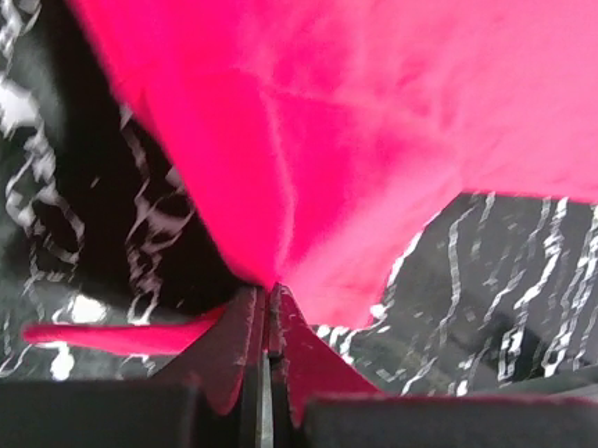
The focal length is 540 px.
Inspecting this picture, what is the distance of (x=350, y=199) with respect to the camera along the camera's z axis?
24.5cm

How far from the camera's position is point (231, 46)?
8.32 inches

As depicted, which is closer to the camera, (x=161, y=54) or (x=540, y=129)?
(x=161, y=54)

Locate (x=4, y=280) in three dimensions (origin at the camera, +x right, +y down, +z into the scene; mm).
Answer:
(-115, 22, 205)

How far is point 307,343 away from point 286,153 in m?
0.14

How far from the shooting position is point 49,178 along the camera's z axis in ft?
0.66

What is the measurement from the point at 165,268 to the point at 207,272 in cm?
2.1

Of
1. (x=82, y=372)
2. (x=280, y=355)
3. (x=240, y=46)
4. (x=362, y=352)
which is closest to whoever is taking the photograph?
(x=280, y=355)

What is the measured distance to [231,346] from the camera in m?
0.10

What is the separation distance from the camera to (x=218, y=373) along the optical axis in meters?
0.08

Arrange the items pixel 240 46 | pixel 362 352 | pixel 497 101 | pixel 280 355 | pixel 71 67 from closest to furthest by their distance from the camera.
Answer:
pixel 280 355, pixel 71 67, pixel 240 46, pixel 497 101, pixel 362 352

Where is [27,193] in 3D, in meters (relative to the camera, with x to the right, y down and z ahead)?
(-0.103, -0.012, 0.199)

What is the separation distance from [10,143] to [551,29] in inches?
10.32

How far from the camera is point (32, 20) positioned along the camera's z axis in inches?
7.14

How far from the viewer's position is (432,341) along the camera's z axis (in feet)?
1.17

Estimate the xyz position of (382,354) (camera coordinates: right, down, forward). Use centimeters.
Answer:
(5.1, 8.0, 33.5)

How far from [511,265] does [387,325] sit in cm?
10.6

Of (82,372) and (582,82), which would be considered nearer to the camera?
(82,372)

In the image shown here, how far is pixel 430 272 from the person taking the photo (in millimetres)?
333

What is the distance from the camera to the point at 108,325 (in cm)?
23.5

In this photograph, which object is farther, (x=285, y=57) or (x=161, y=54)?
(x=285, y=57)

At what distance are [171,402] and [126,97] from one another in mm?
182
